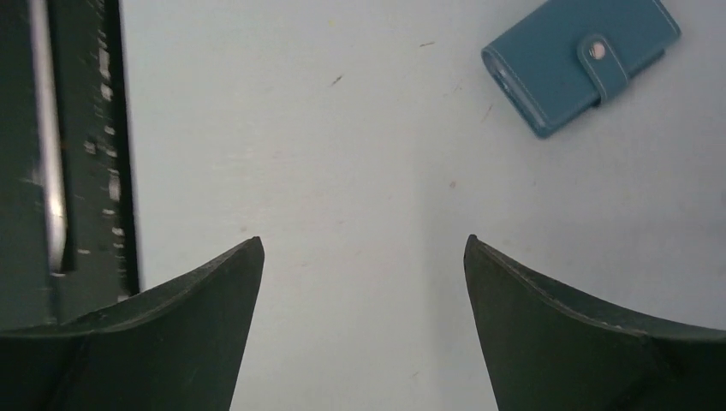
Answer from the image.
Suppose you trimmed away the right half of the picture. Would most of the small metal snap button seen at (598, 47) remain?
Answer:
no
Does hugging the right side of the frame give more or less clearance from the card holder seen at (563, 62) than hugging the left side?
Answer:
less
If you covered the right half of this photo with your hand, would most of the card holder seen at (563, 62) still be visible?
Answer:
no
